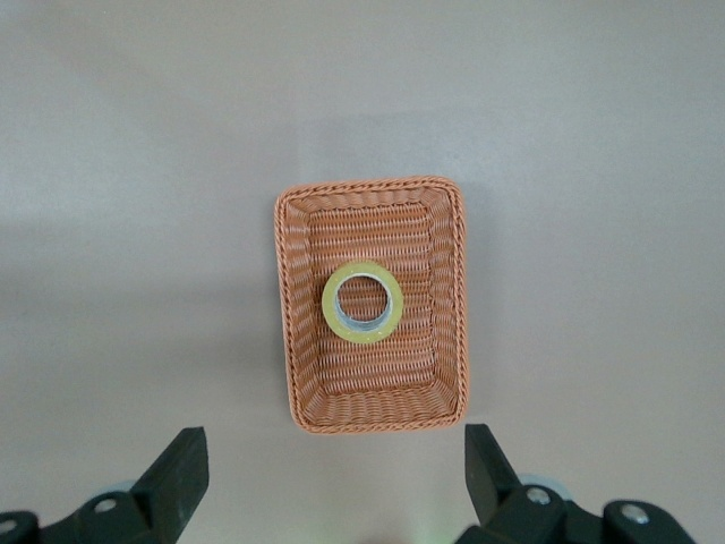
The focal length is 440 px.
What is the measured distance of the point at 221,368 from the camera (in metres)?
0.645

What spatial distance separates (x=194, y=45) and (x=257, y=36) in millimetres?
87

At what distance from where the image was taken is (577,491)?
66.8 centimetres

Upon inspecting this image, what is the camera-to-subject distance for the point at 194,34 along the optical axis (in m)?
0.584

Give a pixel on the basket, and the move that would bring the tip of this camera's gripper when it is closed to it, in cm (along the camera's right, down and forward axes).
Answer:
[373,397], offset (2.3, 12.3, 48.6)

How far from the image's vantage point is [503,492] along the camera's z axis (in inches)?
4.43

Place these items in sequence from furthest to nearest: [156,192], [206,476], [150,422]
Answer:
[150,422], [156,192], [206,476]

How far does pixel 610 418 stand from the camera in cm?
65.1

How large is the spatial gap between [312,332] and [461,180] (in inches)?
11.82

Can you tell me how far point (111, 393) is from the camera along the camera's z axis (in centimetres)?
65.2

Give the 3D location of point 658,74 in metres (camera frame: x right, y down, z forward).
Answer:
(0.393, -0.267, 0.581)

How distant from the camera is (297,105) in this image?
595 millimetres

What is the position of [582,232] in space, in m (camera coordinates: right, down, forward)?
(0.306, -0.058, 0.614)

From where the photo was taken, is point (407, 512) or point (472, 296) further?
point (407, 512)

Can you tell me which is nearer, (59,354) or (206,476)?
(206,476)

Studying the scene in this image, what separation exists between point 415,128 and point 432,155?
0.142ft

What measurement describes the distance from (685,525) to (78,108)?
3.568ft

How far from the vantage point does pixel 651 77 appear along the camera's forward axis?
0.582m
